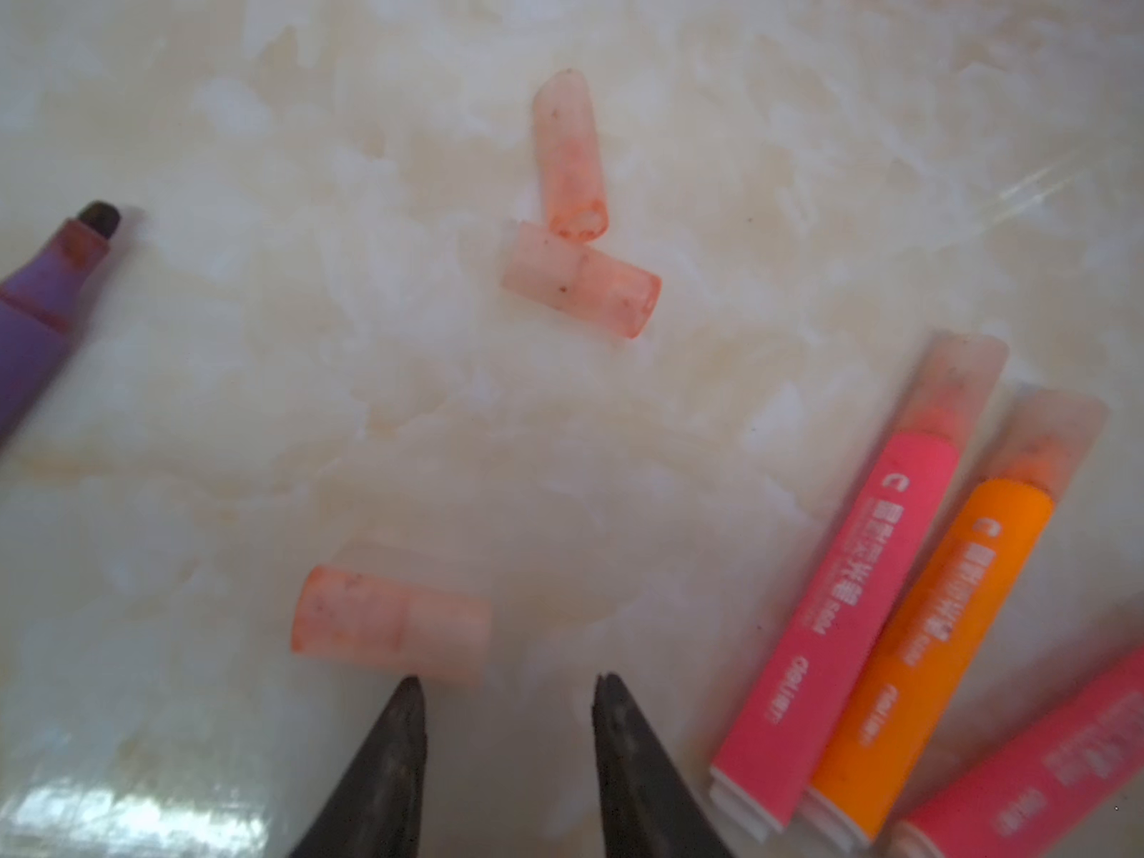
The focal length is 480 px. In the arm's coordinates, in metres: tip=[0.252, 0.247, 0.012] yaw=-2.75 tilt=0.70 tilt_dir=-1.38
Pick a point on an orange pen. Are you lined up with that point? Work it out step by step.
Orange pen: pixel (945, 615)
Spot straight below the gripper: (498, 693)
Error right in the image ≈ 0.104 m
Error up in the image ≈ 0.013 m
Image right, in the arm's axes = (cos(yaw), sin(yaw)) = (cos(-2.75), sin(-2.75)) = (-0.924, -0.382)
Image up, in the arm's axes = (-sin(yaw), cos(yaw)) = (0.382, -0.924)
Move = error right × image right + error up × image up = 0.104 × (-0.924, -0.382) + 0.013 × (0.382, -0.924) = (-0.091, -0.052) m
New position = tip + move = (0.252, 0.247) + (-0.091, -0.052) = (0.161, 0.195) m
Distance to move = √((-0.091)² + (-0.052)²) = 0.105 m
Lined up (within 0.02 m)? 0.105 ≥ 0.02, so no
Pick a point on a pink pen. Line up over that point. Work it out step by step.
Pink pen: pixel (778, 737)
Spot straight below the gripper: (498, 693)
Error right in the image ≈ 0.058 m
Error up in the image ≈ -0.008 m
Image right, in the arm's axes = (cos(yaw), sin(yaw)) = (cos(-2.75), sin(-2.75)) = (-0.924, -0.382)
Image up, in the arm's axes = (-sin(yaw), cos(yaw)) = (0.382, -0.924)
Move = error right × image right + error up × image up = 0.058 × (-0.924, -0.382) + (-0.008) × (0.382, -0.924) = (-0.057, -0.015) m
New position = tip + move = (0.252, 0.247) + (-0.057, -0.015) = (0.195, 0.232) m
Distance to move = √((-0.057)² + (-0.015)²) = 0.059 m
Lined up already (within 0.02 m)? 0.059 ≥ 0.02, so no
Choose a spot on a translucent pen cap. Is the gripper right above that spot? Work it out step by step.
Translucent pen cap: pixel (964, 362)
Spot straight below the gripper: (498, 693)
Error right in the image ≈ 0.125 m
Error up in the image ≈ 0.073 m
Image right, in the arm's axes = (cos(yaw), sin(yaw)) = (cos(-2.75), sin(-2.75)) = (-0.924, -0.382)
Image up, in the arm's axes = (-sin(yaw), cos(yaw)) = (0.382, -0.924)
Move = error right × image right + error up × image up = 0.125 × (-0.924, -0.382) + 0.073 × (0.382, -0.924) = (-0.088, -0.115) m
New position = tip + move = (0.252, 0.247) + (-0.088, -0.115) = (0.164, 0.132) m
Distance to move = √((-0.088)² + (-0.115)²) = 0.145 m
Lined up (within 0.02 m)? 0.145 ≥ 0.02, so no
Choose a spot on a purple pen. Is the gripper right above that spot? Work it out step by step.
Purple pen: pixel (1, 367)
Spot straight below the gripper: (498, 693)
Error right in the image ≈ -0.092 m
Error up in the image ≈ 0.060 m
Image right, in the arm's axes = (cos(yaw), sin(yaw)) = (cos(-2.75), sin(-2.75)) = (-0.924, -0.382)
Image up, in the arm's axes = (-sin(yaw), cos(yaw)) = (0.382, -0.924)
Move = error right × image right + error up × image up = -0.092 × (-0.924, -0.382) + 0.060 × (0.382, -0.924) = (0.108, -0.020) m
New position = tip + move = (0.252, 0.247) + (0.108, -0.020) = (0.360, 0.227) m
Distance to move = √(0.108² + (-0.020)²) = 0.110 m
Lined up (within 0.02 m)? 0.110 ≥ 0.02, so no
